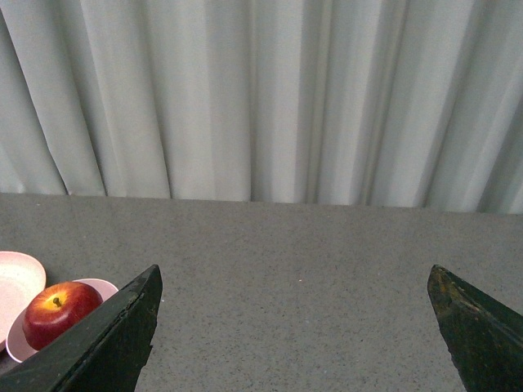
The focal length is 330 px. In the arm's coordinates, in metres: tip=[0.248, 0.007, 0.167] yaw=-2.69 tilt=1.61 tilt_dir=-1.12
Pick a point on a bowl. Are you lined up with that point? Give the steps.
Bowl: pixel (17, 346)
Spot straight below the gripper: below the picture
Gap right in the picture ≈ -0.286 m
Gap up in the picture ≈ 0.163 m
Picture right, in the arm's axes = (cos(yaw), sin(yaw)) = (cos(-2.69), sin(-2.69)) = (-0.900, -0.436)
Picture up, in the arm's axes = (-sin(yaw), cos(yaw)) = (0.436, -0.900)
Move = gap right × picture right + gap up × picture up = -0.286 × (-0.900, -0.436) + 0.163 × (0.436, -0.900) = (0.328, -0.022) m
Goal = tip + move = (0.248, 0.007) + (0.328, -0.022) = (0.576, -0.015) m
Length of the move = √(0.328² + (-0.022)²) = 0.329 m
Lined up (within 0.02 m)? 0.329 ≥ 0.02, so no
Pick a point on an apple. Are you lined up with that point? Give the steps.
Apple: pixel (64, 302)
Spot straight below the gripper: below the picture
Gap right in the picture ≈ -0.230 m
Gap up in the picture ≈ 0.183 m
Picture right, in the arm's axes = (cos(yaw), sin(yaw)) = (cos(-2.69), sin(-2.69)) = (-0.900, -0.436)
Picture up, in the arm's axes = (-sin(yaw), cos(yaw)) = (0.436, -0.900)
Move = gap right × picture right + gap up × picture up = -0.230 × (-0.900, -0.436) + 0.183 × (0.436, -0.900) = (0.287, -0.064) m
Goal = tip + move = (0.248, 0.007) + (0.287, -0.064) = (0.535, -0.057) m
Length of the move = √(0.287² + (-0.064)²) = 0.294 m
Lined up (within 0.02 m)? 0.294 ≥ 0.02, so no
